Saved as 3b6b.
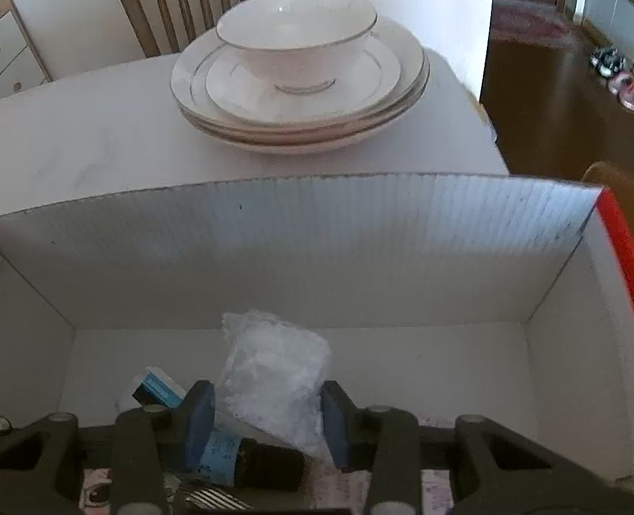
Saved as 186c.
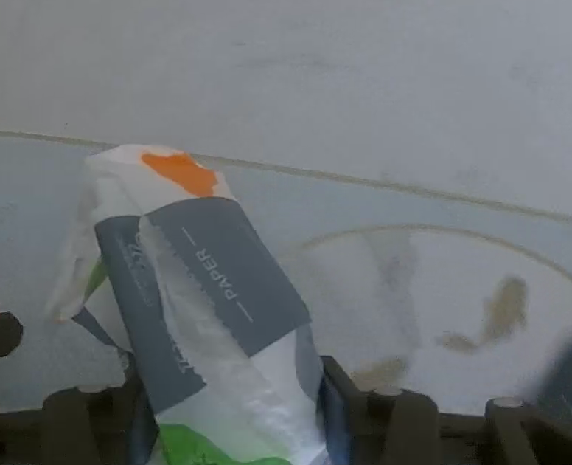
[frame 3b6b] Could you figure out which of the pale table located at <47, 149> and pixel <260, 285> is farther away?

The pale table located at <47, 149> is further.

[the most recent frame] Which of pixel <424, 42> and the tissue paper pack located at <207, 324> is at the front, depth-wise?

the tissue paper pack located at <207, 324>

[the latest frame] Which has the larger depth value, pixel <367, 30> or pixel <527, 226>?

That's pixel <367, 30>.

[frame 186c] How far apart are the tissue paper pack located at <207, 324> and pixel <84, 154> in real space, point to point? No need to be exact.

228 millimetres or so.

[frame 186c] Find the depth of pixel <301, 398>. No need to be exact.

About 111 millimetres from the camera.

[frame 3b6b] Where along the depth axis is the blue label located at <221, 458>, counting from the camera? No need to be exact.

It's roughly 166 millimetres from the lens.

